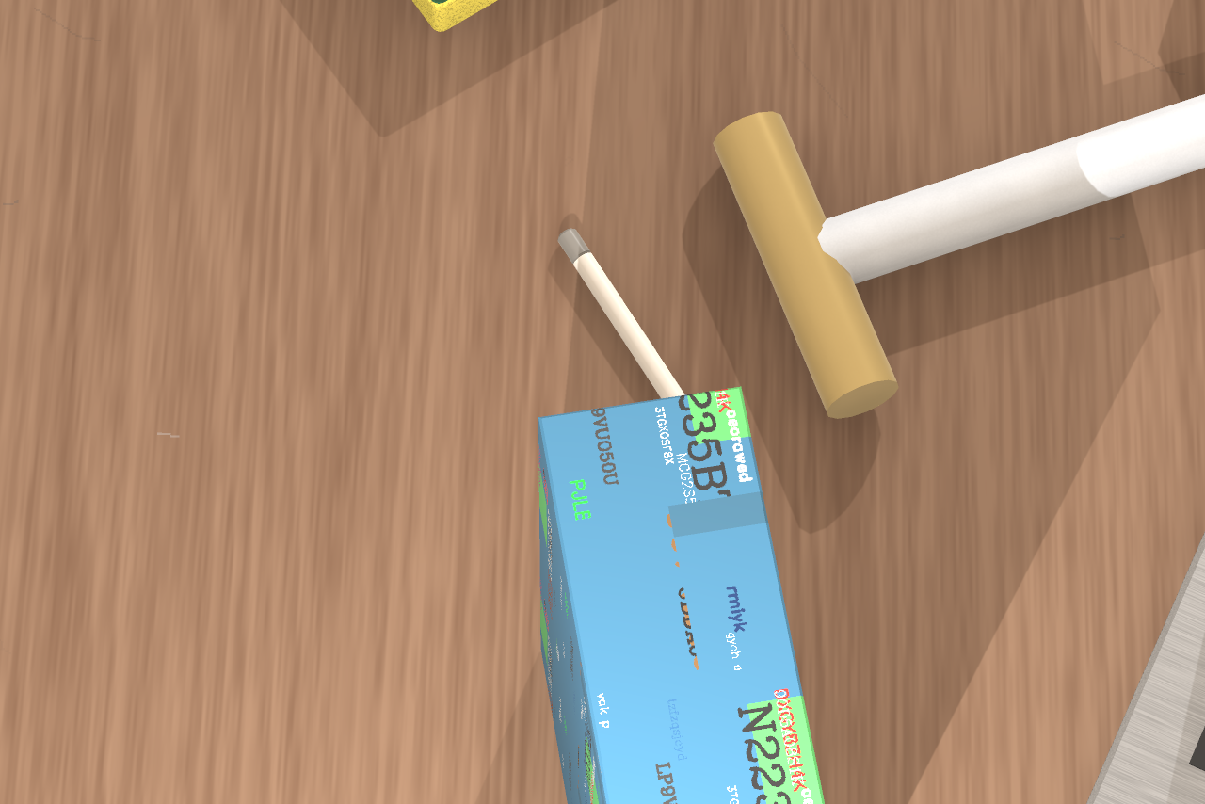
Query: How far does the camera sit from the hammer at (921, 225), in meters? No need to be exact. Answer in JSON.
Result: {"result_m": 1.2}
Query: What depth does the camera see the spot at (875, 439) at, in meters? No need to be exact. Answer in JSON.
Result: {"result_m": 1.2}
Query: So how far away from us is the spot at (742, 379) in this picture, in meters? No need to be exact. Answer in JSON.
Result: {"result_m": 1.2}
